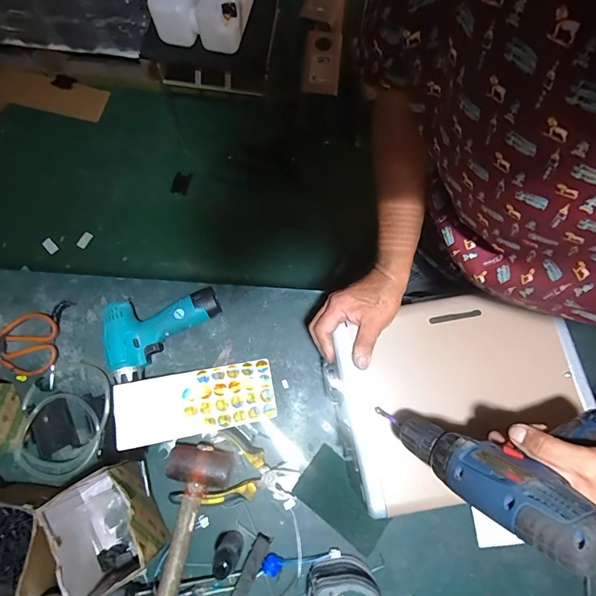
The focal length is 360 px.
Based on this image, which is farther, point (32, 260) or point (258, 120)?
point (258, 120)

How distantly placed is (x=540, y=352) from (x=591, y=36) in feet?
1.401

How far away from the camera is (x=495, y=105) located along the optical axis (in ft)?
0.716

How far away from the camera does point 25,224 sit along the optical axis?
1.402 m

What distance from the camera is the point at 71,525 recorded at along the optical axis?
54.1 cm

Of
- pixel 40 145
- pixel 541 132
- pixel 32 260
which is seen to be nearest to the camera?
pixel 541 132

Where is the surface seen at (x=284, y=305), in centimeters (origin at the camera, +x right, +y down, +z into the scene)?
(-2.5, 1.3, 65.3)

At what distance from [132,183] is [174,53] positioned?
0.564 m

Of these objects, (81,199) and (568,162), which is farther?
(81,199)

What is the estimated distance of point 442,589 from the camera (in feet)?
1.824

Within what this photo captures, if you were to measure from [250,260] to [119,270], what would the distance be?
50.3 cm

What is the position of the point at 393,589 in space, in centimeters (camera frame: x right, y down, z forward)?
(14.4, 44.0, 55.3)

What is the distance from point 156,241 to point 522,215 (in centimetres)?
139.0

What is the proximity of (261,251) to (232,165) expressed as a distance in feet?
1.293

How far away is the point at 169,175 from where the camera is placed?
1481 mm

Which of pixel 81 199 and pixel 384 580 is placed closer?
pixel 384 580

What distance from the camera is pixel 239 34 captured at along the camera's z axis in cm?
109.8

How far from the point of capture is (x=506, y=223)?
0.966 ft

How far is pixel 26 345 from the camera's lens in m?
0.608

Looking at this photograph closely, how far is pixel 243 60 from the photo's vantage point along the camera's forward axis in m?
1.233

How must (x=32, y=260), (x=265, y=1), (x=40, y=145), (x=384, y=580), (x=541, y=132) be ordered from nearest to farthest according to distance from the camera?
1. (x=541, y=132)
2. (x=384, y=580)
3. (x=265, y=1)
4. (x=32, y=260)
5. (x=40, y=145)

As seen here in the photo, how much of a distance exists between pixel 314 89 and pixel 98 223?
3.265 feet

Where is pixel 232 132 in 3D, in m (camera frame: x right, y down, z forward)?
(-0.281, -0.707, 1.535)
